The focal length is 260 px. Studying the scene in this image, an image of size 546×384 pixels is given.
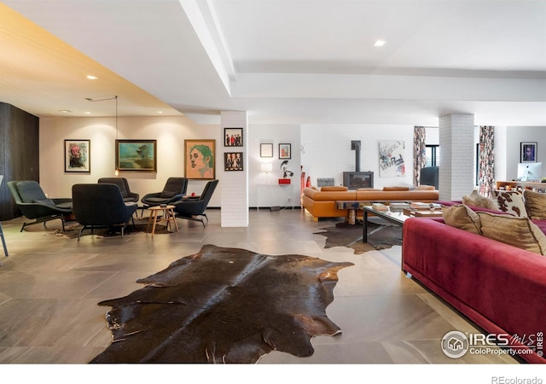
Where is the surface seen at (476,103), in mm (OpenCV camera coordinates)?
(4031, -1750, 5195)

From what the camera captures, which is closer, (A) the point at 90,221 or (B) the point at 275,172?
(A) the point at 90,221

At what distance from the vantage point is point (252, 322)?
1.98 metres

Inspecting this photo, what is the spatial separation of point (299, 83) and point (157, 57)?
2547 millimetres

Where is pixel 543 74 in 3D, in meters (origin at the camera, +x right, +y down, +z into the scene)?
(5.03, -2.18, 4.88)

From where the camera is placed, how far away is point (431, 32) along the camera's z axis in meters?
3.36

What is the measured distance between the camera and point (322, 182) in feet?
32.5

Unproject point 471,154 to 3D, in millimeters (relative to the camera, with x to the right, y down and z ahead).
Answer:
(4598, -880, 6078)

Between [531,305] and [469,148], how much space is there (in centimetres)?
578

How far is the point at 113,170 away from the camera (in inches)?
335

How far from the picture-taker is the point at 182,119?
27.6 feet

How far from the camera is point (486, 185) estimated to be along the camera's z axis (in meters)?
10.1

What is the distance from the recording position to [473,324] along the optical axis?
6.50ft

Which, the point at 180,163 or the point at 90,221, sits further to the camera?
the point at 180,163

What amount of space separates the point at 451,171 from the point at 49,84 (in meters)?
9.11

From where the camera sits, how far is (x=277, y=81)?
482 cm

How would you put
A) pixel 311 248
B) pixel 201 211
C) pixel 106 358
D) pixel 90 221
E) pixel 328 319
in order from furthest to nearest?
pixel 201 211
pixel 90 221
pixel 311 248
pixel 328 319
pixel 106 358

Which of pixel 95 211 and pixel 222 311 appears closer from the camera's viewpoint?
pixel 222 311

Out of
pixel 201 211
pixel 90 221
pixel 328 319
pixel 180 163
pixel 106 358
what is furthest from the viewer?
pixel 180 163

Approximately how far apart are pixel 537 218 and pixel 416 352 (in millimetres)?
2993

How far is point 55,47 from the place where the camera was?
3977 mm

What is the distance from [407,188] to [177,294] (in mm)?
5829

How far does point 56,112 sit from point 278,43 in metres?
7.61
